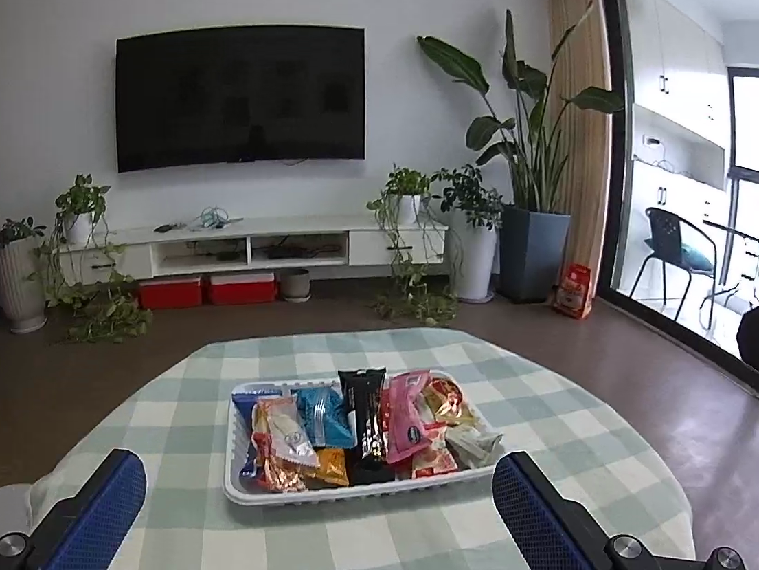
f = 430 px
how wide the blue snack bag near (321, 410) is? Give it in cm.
The true width of the blue snack bag near (321, 410) is 4.7 cm.

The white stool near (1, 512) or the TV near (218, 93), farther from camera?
Of the two, the white stool near (1, 512) and the TV near (218, 93), the farther is the TV.

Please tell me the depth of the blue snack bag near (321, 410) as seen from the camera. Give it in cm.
Seen from the camera, the blue snack bag near (321, 410) lies at a depth of 41.6 cm.

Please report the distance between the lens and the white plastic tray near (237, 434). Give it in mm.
From where the picture was taken, the white plastic tray near (237, 434) is about 427 mm away.

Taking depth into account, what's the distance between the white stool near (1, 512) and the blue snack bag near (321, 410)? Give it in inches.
The blue snack bag near (321, 410) lies at a distance from the white stool near (1, 512) of about 21.9 in.

